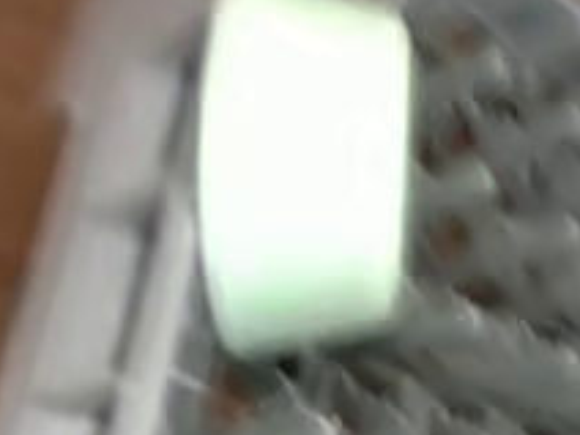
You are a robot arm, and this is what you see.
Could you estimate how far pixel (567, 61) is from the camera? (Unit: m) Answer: 0.451
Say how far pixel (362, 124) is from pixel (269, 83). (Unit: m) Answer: 0.026
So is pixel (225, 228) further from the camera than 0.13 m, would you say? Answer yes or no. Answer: Yes.
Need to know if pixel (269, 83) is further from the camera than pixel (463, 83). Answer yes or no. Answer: No.
